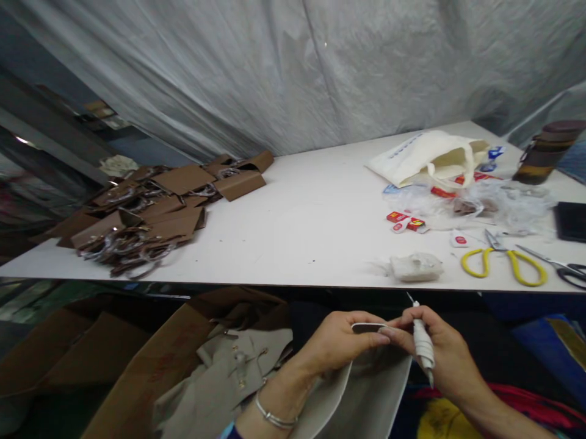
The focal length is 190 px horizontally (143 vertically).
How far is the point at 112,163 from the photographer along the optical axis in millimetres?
1854

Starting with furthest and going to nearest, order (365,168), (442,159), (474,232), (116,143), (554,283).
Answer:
(116,143) > (365,168) > (442,159) > (474,232) > (554,283)

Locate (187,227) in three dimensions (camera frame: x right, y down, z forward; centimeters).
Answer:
(-42.2, 4.3, 90.9)

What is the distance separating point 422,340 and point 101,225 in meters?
1.218

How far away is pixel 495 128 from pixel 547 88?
0.779ft

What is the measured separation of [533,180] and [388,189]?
1.421ft

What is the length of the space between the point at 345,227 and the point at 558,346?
54.1 cm

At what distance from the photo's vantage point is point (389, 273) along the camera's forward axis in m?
0.412

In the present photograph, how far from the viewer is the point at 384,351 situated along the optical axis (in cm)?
31.8

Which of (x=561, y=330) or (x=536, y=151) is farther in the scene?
(x=536, y=151)

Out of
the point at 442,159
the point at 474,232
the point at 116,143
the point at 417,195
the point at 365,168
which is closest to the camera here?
the point at 474,232

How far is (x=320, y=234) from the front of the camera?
24.33 inches

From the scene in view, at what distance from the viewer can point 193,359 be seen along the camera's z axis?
2.719 ft

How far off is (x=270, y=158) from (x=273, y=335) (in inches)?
52.43

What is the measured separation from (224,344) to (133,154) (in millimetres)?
1912

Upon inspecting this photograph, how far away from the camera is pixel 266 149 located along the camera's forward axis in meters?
1.470

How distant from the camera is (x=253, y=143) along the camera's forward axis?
4.955 ft

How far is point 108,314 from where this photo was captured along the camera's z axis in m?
1.283

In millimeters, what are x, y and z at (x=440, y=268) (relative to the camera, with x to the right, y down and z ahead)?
(298, 132, 340)

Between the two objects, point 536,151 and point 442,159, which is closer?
point 536,151

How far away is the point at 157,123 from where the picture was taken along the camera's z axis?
1527 mm

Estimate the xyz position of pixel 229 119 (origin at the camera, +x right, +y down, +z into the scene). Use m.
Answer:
(-0.380, -0.850, 1.347)

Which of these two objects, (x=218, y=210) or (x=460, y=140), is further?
(x=218, y=210)
